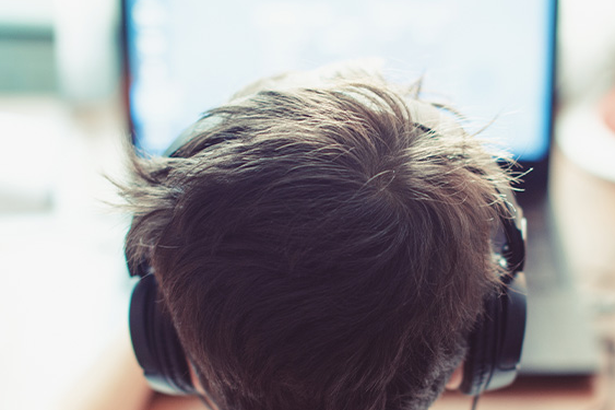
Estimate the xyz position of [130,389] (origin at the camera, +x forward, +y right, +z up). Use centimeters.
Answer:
(88, -16, -17)

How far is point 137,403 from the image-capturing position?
0.88 m

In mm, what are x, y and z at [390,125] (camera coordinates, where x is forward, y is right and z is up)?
(565, 48, 46)

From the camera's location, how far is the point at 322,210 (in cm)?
53

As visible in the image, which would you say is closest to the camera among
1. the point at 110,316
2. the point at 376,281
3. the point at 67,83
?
the point at 376,281

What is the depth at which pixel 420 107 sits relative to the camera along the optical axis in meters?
0.61

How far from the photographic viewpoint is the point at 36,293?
1.04 m

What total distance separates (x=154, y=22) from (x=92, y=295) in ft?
0.95

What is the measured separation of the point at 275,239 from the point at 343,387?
3.9 inches

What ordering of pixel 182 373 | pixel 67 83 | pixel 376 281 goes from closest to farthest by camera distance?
1. pixel 376 281
2. pixel 182 373
3. pixel 67 83

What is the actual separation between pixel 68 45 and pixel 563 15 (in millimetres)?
660

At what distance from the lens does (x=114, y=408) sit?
858 millimetres

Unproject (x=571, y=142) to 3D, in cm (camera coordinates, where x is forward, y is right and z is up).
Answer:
(125, 34, 8)

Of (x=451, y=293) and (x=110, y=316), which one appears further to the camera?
(x=110, y=316)

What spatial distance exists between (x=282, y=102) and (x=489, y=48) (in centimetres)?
52

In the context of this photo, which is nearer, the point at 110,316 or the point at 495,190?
the point at 495,190

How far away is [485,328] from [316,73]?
0.67ft

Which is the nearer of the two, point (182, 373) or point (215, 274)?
point (215, 274)

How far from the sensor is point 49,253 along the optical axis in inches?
43.5

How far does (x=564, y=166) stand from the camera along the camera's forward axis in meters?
1.22

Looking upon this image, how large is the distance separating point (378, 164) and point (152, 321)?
0.73 ft

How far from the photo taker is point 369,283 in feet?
1.74

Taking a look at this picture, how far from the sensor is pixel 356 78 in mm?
610
